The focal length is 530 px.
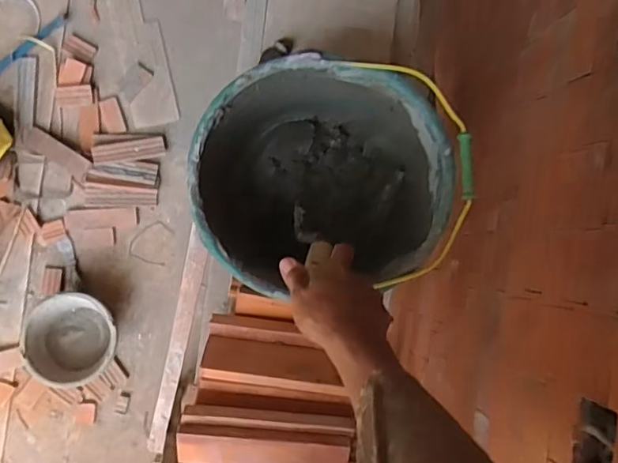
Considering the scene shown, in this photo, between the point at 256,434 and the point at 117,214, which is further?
the point at 117,214

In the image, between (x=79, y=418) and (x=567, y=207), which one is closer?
(x=567, y=207)

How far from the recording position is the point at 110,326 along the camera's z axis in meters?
1.68

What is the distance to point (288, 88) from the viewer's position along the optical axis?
0.73 metres

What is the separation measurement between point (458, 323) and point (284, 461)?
58.4 centimetres

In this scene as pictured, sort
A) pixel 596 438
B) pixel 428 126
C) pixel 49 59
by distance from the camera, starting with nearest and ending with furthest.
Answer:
pixel 428 126, pixel 596 438, pixel 49 59

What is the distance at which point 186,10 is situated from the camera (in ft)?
5.78

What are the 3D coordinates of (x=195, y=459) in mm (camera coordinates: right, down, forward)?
(-155, 312, 733)

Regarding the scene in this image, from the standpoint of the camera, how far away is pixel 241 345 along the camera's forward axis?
0.77 m

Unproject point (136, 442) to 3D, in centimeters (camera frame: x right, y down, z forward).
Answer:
(-57.3, 70.1, 177.5)

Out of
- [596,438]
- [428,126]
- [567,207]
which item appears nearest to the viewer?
[428,126]

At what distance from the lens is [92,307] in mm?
1634

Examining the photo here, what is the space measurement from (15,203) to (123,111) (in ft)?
1.49

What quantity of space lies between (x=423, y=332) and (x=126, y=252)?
992 mm

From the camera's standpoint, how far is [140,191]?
1.74m

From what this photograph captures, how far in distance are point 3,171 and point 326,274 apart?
1.54 m

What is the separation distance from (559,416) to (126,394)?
1.42m

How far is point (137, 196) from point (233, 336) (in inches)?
43.77

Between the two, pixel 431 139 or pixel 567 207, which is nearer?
pixel 431 139

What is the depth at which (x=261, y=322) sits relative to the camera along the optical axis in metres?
0.77

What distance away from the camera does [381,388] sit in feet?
1.27

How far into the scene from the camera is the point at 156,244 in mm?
1789

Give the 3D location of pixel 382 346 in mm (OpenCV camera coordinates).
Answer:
(60, 95, 441)
